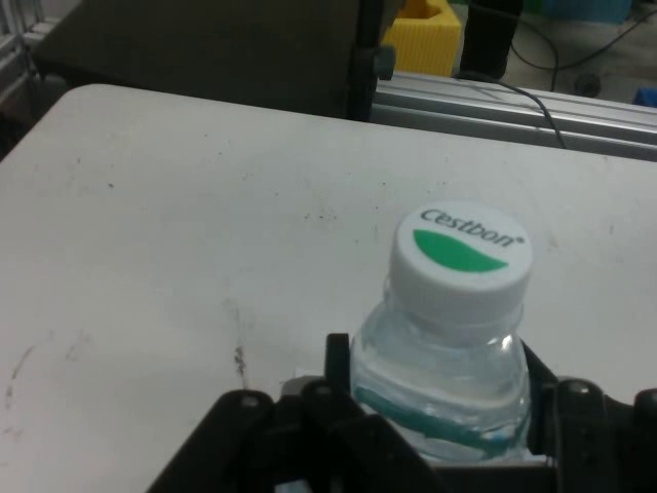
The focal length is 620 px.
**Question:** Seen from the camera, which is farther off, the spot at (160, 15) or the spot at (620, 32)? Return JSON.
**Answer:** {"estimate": "spot at (620, 32)"}

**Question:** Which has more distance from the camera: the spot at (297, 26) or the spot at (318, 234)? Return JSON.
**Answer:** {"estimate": "spot at (297, 26)"}

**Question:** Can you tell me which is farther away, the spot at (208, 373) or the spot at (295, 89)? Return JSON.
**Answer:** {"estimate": "spot at (295, 89)"}

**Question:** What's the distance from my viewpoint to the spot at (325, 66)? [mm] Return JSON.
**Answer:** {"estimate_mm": 627}

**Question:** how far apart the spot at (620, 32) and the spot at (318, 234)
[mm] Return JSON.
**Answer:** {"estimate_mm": 2681}

